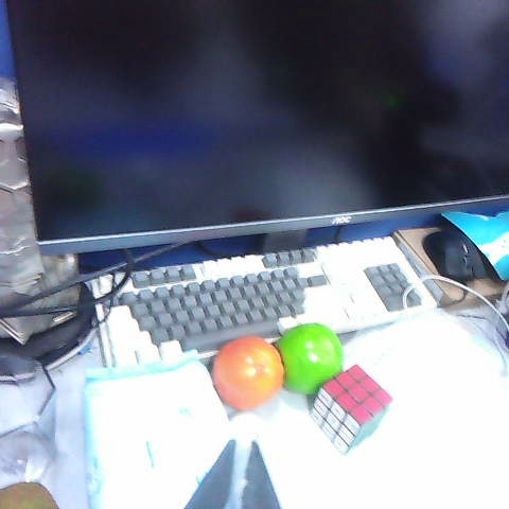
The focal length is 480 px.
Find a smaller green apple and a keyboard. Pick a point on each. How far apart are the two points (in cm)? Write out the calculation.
Smaller green apple: pixel (309, 347), depth ≈ 51.8 cm
Keyboard: pixel (347, 286), depth ≈ 66.0 cm
Difference in the image plane ≈ 8.1 cm
Depth difference = 66.0 - 51.8 = 14.2 cm
Distance = √(difference in the image plane² + depth difference²) = √(8.1² + 14.2²) = 16.3 cm
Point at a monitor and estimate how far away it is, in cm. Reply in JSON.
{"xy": [185, 119], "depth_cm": 38.0}
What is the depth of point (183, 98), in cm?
36.8
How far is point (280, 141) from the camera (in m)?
0.435
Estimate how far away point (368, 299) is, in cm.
65.6
